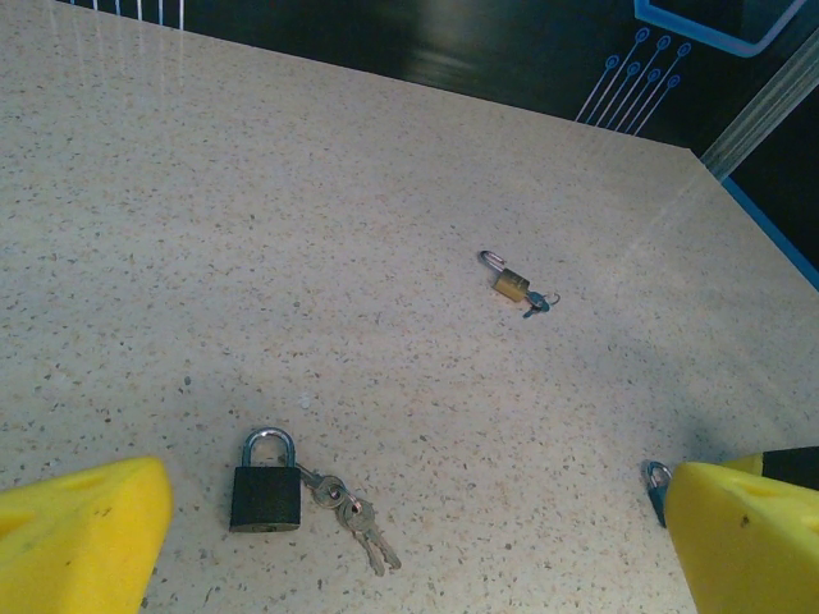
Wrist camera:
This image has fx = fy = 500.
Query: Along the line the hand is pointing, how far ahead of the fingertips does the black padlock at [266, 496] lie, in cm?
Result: Roughly 10 cm ahead of the tips.
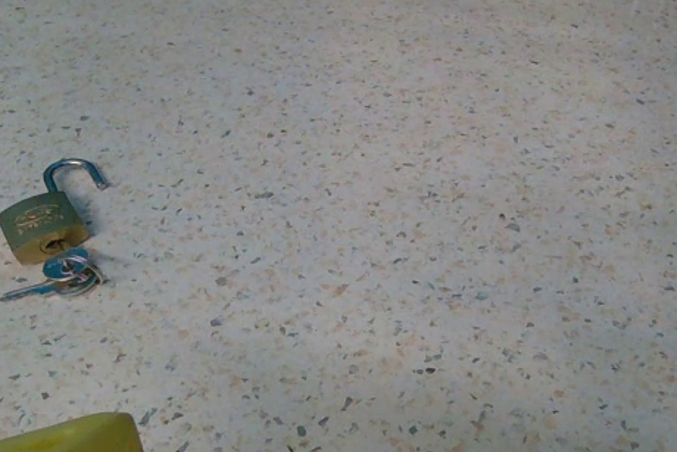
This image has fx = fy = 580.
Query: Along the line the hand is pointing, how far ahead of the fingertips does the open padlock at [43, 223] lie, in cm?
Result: Roughly 12 cm ahead of the tips.
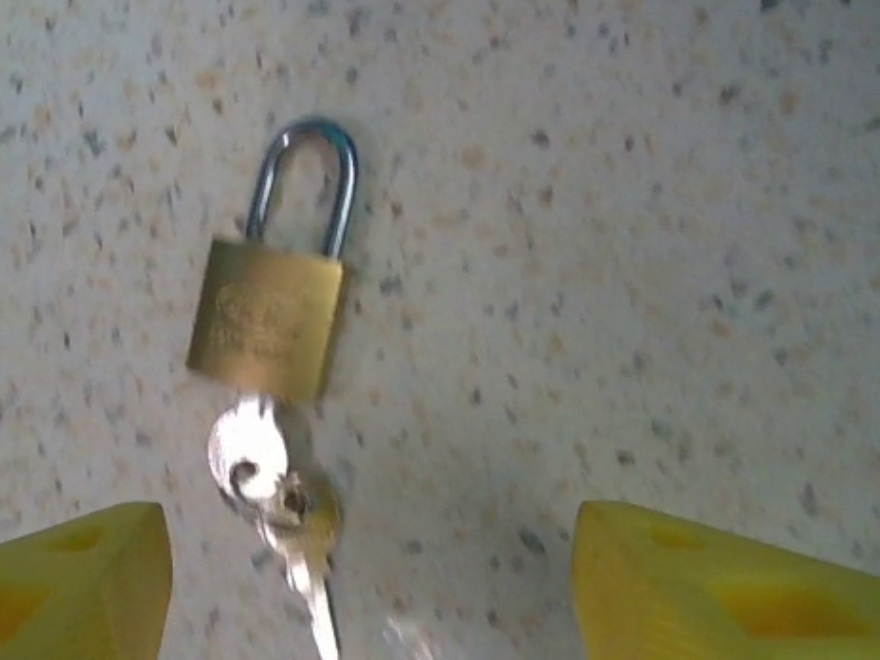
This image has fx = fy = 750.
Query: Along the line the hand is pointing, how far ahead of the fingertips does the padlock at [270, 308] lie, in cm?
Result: Roughly 4 cm ahead of the tips.
